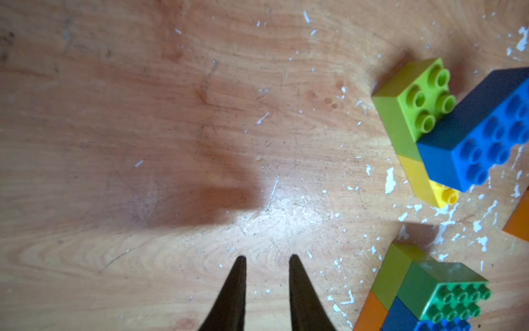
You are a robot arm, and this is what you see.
Along the gripper's pointing direction, would the lime brick located at (414,100) lie beyond a 0.028 m advance?
[1] Yes
[2] No
[1] Yes
can u tell if the lime brick located at (414,100) is left or right of gripper
[1] left
[2] right
[2] right
From the camera's perspective on the wrist, up or down to point at the lime brick located at (414,100)?
[1] down
[2] up
[2] up
